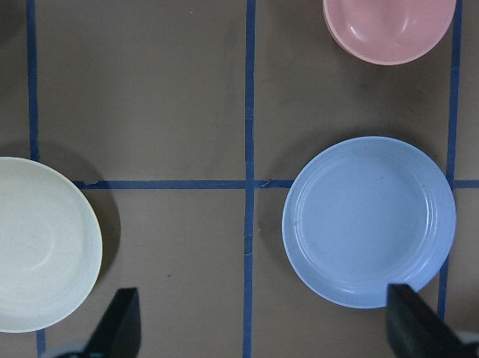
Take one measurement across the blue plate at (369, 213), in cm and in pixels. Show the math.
Physical size ≈ 19.7 cm
Opposite edges: (289, 257), (448, 185)
Size in the image = √((448 - 289)² + (257 - 185)²) = 175 px
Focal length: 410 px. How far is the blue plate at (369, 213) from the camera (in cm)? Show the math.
Depth = focal length · physical size / size in the image = 410 · 19.7 / 175 = 46.2 cm
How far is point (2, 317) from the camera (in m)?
0.451
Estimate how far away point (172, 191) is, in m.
0.467
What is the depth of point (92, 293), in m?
0.474
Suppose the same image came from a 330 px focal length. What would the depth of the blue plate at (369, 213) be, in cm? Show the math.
Depth = focal length · physical size / size in the image = 330 · 19.7 / 175 = 37.1 cm
